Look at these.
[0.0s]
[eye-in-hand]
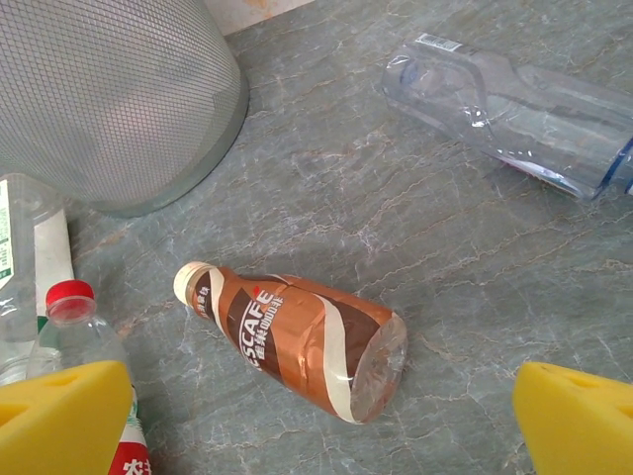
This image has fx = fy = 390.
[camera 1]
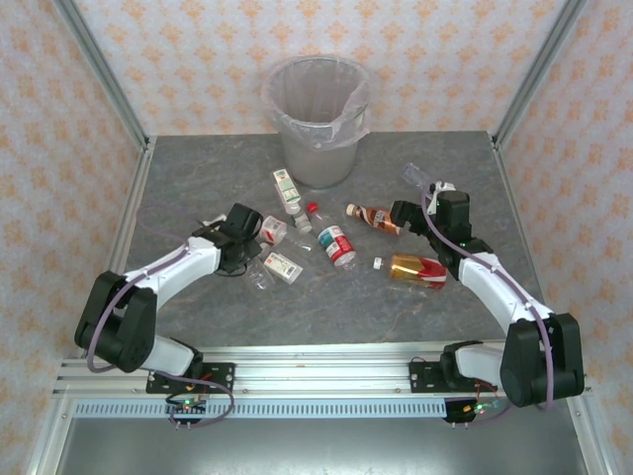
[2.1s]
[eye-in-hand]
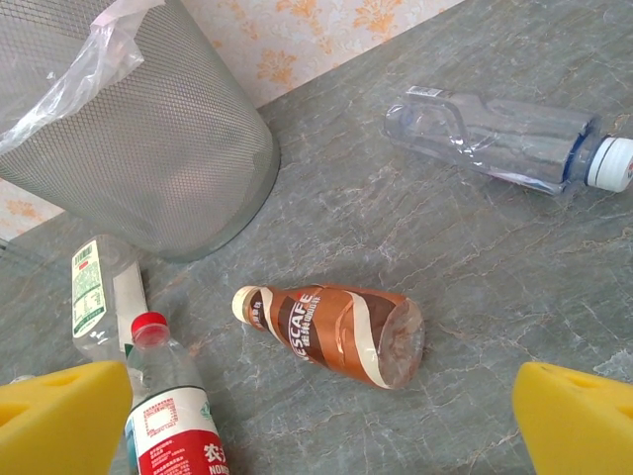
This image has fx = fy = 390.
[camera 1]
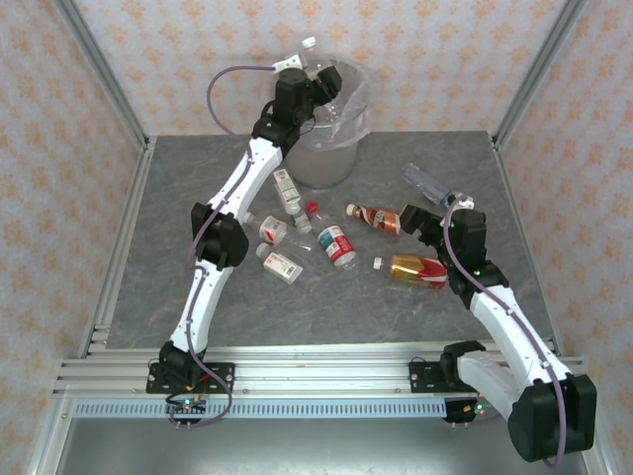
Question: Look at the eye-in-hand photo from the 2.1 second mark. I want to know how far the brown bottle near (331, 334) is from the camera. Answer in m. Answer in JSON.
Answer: {"result_m": 0.24}

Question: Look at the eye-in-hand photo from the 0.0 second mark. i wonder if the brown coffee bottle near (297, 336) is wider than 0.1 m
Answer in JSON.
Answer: {"result": false}

